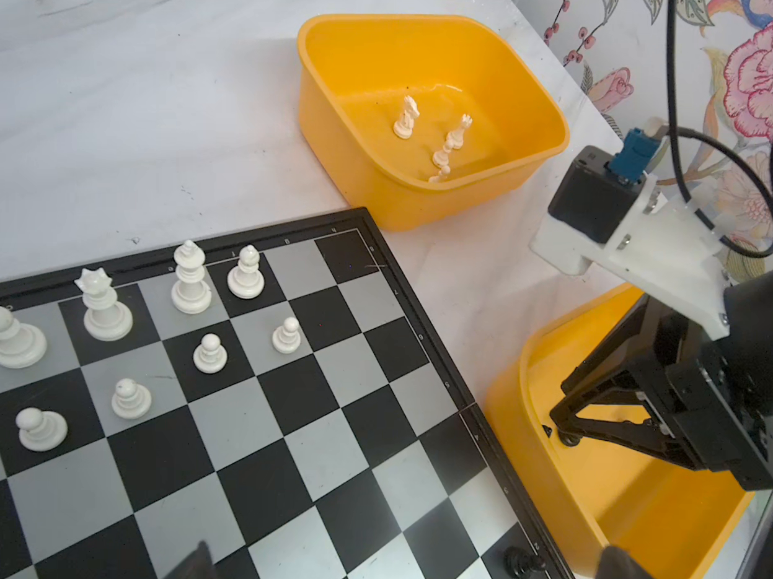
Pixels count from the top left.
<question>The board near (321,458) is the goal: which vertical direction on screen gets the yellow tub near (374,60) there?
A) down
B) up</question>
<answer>A</answer>
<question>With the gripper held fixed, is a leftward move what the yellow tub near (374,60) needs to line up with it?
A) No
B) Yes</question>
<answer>A</answer>
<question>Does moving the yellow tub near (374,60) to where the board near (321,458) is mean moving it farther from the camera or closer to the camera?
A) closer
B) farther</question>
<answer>A</answer>
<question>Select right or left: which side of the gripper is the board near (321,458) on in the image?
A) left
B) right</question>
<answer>A</answer>
